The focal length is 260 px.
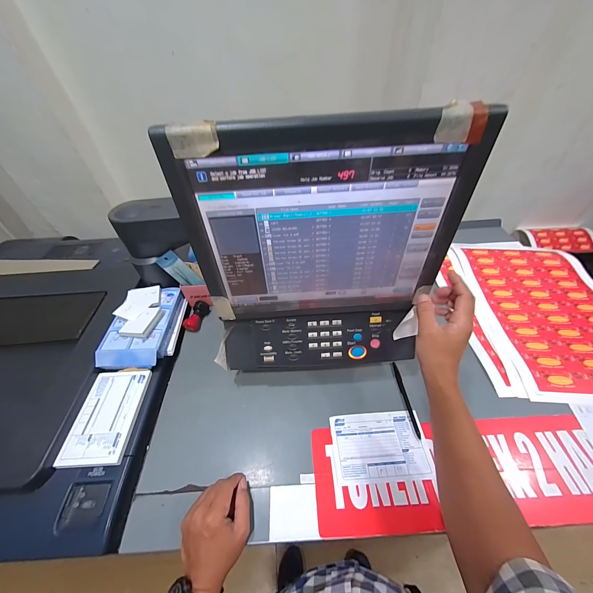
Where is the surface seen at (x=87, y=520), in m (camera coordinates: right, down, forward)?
(-0.318, 0.340, 0.393)

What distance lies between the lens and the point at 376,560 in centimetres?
107.3

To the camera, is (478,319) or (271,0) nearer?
(478,319)

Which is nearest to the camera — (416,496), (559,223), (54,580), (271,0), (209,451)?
(416,496)

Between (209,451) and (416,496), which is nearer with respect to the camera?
(416,496)

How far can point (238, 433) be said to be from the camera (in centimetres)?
49.4

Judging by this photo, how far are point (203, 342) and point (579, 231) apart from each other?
71.70 inches

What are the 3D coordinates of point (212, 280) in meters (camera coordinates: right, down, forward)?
(-0.126, -0.023, 0.387)

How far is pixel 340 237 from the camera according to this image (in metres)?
0.35

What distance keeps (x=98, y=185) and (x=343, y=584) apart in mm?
1405

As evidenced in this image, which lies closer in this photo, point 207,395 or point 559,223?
point 207,395

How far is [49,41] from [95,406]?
113.8cm

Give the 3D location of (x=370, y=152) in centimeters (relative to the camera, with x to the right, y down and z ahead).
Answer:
(7.9, -15.4, 27.7)

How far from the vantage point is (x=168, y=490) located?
423 millimetres

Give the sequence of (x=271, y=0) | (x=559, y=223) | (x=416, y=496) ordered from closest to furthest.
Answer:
(x=416, y=496)
(x=271, y=0)
(x=559, y=223)

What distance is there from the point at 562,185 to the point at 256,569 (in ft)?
7.01

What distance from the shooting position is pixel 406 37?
85.3 centimetres

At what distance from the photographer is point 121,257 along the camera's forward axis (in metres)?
0.83

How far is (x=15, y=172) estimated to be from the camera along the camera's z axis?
1032 mm

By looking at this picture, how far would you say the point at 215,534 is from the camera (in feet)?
1.12

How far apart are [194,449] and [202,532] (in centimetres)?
14.7

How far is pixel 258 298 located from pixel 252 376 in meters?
0.22

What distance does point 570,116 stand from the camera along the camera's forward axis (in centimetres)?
99.6
